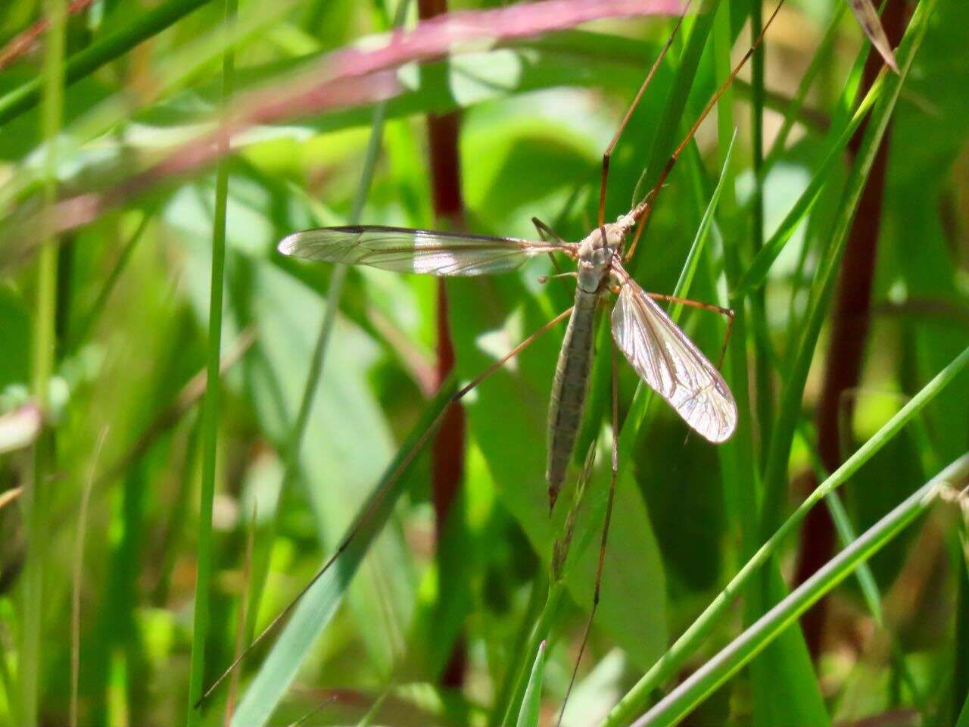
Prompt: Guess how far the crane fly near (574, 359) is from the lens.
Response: That's 11.8 cm.

